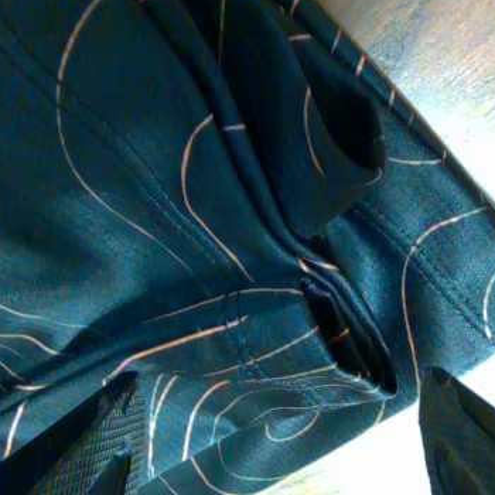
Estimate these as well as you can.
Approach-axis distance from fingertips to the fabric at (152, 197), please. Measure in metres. 0.020
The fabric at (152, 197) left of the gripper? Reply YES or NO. YES
